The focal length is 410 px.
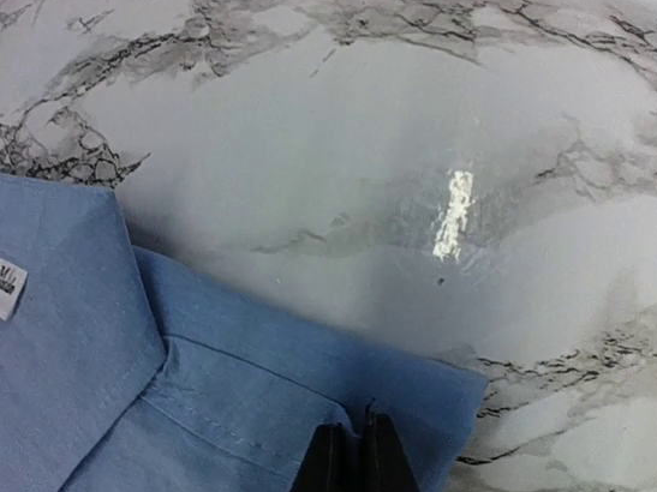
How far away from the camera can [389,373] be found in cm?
10.5

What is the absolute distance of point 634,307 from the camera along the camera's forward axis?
0.316 feet

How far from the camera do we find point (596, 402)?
96 mm

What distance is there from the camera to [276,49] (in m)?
0.132

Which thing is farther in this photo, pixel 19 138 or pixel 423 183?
pixel 19 138

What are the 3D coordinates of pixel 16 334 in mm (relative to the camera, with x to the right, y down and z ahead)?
(-119, 35, 125)

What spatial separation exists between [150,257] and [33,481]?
10.6 cm

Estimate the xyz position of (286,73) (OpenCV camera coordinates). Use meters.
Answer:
(-0.014, -0.058, 0.130)

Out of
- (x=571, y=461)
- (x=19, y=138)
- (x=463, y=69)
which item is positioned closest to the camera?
(x=571, y=461)

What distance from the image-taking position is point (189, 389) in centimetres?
11.3

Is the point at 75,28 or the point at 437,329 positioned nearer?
the point at 437,329

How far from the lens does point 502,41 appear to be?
4.48 inches

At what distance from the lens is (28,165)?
0.160m

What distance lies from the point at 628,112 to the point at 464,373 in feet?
0.314

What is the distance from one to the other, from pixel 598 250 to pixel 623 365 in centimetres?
3.5

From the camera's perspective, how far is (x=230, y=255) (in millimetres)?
127

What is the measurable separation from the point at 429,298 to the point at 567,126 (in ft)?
0.219

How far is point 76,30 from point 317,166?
0.516 ft

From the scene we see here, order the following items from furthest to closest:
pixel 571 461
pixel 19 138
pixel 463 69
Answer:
pixel 19 138, pixel 463 69, pixel 571 461

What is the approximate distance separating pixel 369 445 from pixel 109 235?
96 millimetres

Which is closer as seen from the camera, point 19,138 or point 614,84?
point 614,84

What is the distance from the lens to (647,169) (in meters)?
0.099

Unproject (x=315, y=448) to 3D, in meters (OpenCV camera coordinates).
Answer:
(-0.003, 0.042, 0.078)
